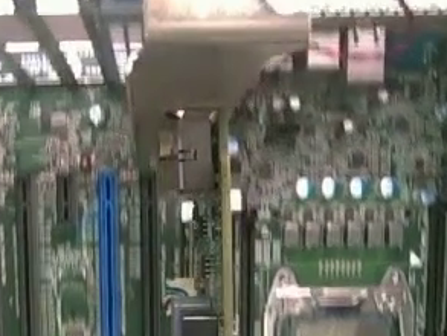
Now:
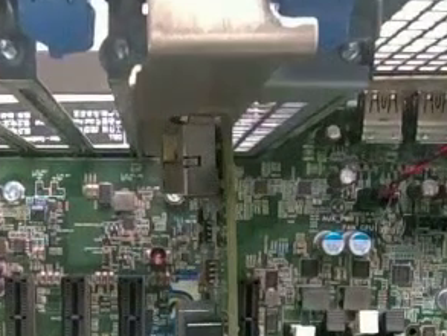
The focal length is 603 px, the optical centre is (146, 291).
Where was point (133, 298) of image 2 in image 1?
[66, 190]
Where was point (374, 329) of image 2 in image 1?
[239, 204]
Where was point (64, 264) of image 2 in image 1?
[17, 168]
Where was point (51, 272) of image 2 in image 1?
[8, 175]
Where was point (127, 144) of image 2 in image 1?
[59, 77]
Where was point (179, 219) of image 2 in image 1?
[100, 133]
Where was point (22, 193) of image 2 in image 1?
out of view
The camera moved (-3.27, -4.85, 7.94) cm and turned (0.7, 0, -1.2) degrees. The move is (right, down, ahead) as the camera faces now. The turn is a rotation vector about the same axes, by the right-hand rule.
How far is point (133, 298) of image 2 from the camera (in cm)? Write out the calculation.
Same point in image 1: (66, 190)
Lens distortion: small
Corrected for the turn = (66, 190) rotated by (-0.7, 0, 1.2) degrees = (68, 196)
Shift in y = 196 - 298 = -102 px
Pixels from centre = 196 - 291 = -95 px
Depth = (focal length * move down - pixels from centre * move ahead) / shift = (603 * (-4.85) - (-95) * 7.94) / (-102) = (-2924.55 - (-754.3)) / (-102) = -2170.25 / (-102) = 21.3 cm
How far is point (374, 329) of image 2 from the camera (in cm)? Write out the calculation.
Same point in image 1: (239, 204)
Lens distortion: small
Corrected for the turn = (239, 204) rotated by (-0.7, 0, 1.2) degrees = (241, 213)
Shift in x = 241 - 374 = -133 px
Pixels from centre = 241 - 146 = 95 px
Depth = (focal length * move right - pixels from centre * move ahead) / shift = (603 * (-3.27) - 95 * 7.94) / (-133) = (-1971.81 - 754.3) / (-133) = -2726.11 / (-133) = 20.5 cm
